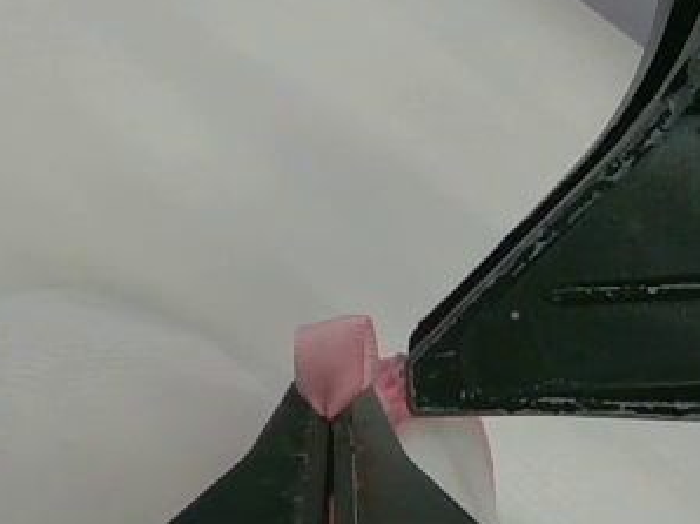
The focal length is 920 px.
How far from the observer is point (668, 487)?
442 mm

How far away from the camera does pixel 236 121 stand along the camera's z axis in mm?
471

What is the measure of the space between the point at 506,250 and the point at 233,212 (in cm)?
26.7

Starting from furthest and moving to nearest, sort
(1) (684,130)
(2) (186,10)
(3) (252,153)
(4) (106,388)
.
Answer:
(2) (186,10), (3) (252,153), (4) (106,388), (1) (684,130)

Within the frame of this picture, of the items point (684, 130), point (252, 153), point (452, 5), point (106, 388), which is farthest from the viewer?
point (452, 5)

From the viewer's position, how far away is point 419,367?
18.9cm

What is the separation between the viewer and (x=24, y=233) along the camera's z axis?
398 mm

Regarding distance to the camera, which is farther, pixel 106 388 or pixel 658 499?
pixel 658 499

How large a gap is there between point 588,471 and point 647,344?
10.63 inches

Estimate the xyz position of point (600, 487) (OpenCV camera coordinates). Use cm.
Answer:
(11.7, 10.5, 42.9)

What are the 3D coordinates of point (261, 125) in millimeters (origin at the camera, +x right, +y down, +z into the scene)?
(-46, -70, 474)

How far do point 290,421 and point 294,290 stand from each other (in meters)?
0.31

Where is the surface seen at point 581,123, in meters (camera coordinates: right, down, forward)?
(0.139, -0.083, 0.557)

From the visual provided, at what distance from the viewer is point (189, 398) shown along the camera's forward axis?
1.267ft

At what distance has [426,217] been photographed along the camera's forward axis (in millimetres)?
477

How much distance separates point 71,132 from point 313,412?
34.4 centimetres

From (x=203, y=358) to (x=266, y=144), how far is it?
0.417 feet

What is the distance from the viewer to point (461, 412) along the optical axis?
189mm

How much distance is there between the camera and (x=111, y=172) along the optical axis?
43.0 centimetres

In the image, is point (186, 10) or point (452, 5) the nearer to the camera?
point (186, 10)

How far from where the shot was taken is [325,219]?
17.94 inches

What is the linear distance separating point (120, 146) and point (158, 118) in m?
0.03

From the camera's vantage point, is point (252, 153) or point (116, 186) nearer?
point (116, 186)
